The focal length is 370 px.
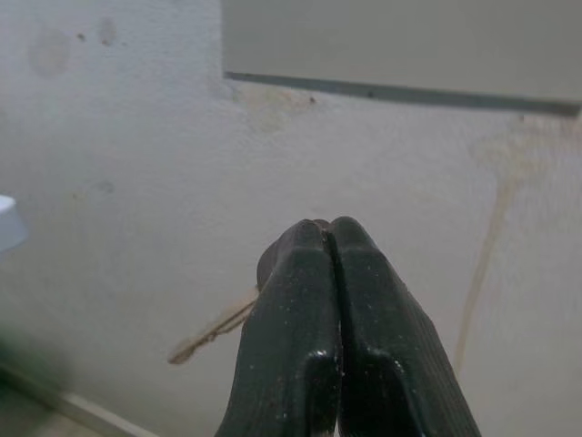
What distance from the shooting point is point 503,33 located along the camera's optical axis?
247 mm

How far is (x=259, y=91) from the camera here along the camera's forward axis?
1.113 ft

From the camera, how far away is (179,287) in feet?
1.65

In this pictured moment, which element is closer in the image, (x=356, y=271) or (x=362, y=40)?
(x=356, y=271)

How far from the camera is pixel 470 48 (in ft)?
0.85

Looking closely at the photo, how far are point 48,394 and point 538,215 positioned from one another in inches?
42.41

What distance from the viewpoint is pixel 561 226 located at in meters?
0.28

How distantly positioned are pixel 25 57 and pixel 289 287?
53.5 centimetres

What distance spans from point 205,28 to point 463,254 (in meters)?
0.31

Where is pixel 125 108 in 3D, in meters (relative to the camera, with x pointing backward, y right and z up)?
(-0.412, -0.189, 0.117)

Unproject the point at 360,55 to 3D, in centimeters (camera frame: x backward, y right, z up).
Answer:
(-29.0, 5.4, 12.5)

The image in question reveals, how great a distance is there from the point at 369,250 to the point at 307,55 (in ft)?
0.89

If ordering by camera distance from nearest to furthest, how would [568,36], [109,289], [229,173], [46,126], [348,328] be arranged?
[348,328]
[568,36]
[229,173]
[46,126]
[109,289]

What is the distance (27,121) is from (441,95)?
51.6 centimetres

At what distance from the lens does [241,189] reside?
395 mm

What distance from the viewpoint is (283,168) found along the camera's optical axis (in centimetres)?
36.4

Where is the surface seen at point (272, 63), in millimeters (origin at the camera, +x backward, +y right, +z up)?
(-322, -18, 132)

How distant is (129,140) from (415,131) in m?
0.32

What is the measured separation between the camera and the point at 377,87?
297 millimetres

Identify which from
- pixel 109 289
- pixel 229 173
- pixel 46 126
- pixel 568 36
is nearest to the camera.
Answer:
pixel 568 36

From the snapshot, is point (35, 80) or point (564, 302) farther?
point (35, 80)

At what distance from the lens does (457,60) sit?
10.41 inches

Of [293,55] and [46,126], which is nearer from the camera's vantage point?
[293,55]
